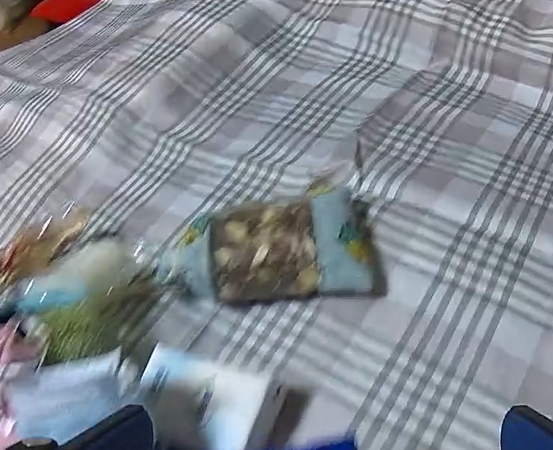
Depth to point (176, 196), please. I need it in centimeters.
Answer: 41.3
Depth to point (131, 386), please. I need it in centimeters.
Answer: 22.1
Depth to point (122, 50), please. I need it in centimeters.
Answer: 53.3
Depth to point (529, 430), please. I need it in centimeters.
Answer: 10.0
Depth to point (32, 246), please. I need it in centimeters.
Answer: 35.2
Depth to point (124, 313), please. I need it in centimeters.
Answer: 34.1
